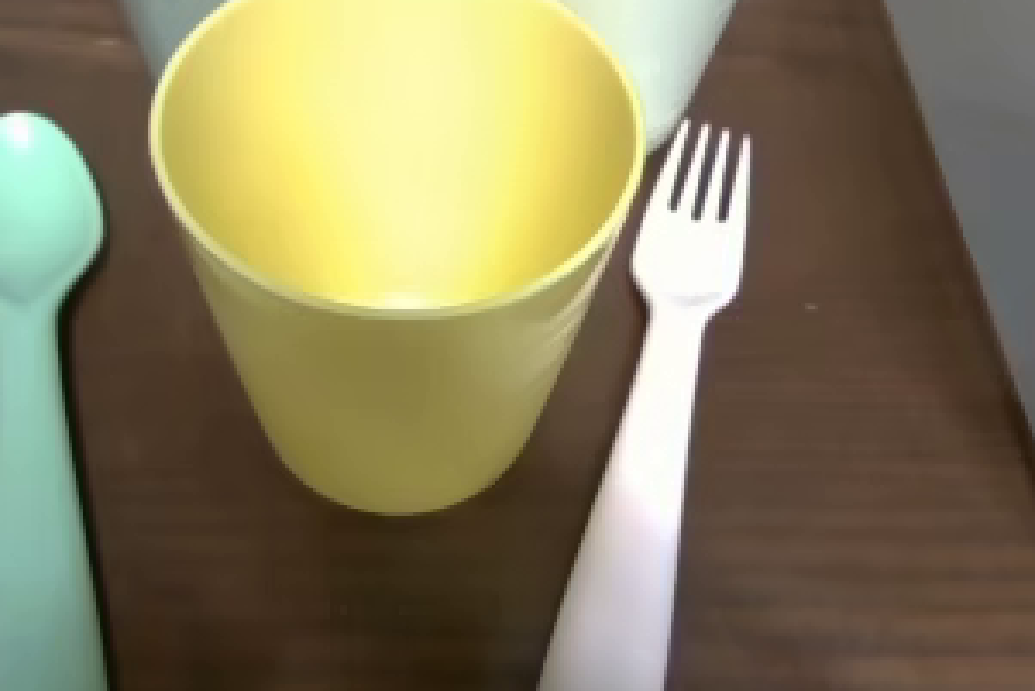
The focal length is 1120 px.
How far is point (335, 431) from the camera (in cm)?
18.9
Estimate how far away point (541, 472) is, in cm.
23.1
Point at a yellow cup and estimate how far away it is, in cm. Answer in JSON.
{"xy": [400, 139], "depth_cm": 21.2}
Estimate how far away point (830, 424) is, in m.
0.24
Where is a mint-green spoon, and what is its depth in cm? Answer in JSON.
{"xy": [25, 225], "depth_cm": 24.4}
